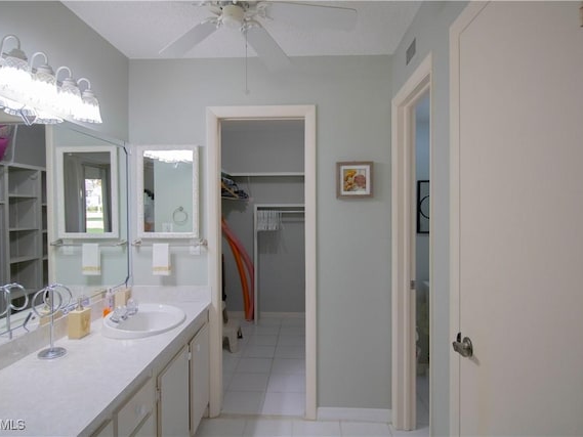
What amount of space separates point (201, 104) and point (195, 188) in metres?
0.61

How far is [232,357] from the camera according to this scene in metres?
3.16

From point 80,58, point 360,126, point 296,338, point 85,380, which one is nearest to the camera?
point 85,380

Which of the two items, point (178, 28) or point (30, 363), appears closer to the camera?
point (30, 363)

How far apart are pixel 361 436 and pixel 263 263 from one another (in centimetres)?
246

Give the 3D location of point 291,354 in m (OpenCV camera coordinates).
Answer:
(-0.01, 1.42, 3.24)

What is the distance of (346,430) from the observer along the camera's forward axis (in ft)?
7.02

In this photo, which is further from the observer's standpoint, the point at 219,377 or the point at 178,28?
the point at 219,377

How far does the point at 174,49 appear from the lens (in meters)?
1.54

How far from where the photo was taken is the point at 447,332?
1394 mm

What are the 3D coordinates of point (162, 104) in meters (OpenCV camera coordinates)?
(-0.94, -0.83, 2.23)

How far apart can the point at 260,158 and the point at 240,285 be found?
1.75m

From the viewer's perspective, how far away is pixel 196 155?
219 cm

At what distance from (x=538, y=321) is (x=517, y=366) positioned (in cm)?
17

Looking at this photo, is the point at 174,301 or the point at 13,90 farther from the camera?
the point at 174,301

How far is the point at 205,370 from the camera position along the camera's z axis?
6.99 ft

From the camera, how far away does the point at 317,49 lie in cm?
212

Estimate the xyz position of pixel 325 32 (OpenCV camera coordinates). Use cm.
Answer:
(20, -114, 190)

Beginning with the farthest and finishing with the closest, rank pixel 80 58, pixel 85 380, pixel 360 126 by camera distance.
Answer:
pixel 360 126
pixel 80 58
pixel 85 380

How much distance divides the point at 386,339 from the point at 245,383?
4.29 ft

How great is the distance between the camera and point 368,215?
7.29 ft

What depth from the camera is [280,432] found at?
2.12m

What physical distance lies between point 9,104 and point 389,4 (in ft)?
6.24
